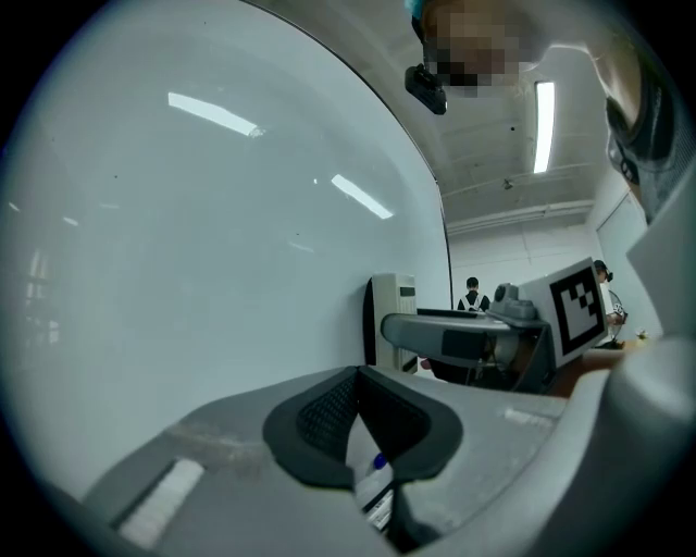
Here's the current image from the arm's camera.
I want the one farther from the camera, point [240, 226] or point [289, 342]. point [289, 342]
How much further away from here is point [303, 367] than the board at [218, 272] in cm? 3.9
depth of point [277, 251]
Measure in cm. 12.4
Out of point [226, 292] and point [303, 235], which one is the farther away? point [303, 235]
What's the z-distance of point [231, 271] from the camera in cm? 9.8
